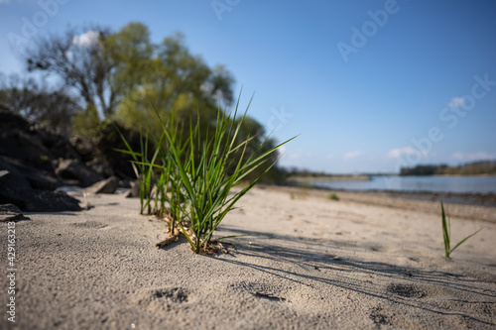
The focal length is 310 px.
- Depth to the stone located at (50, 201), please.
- 1.79 metres
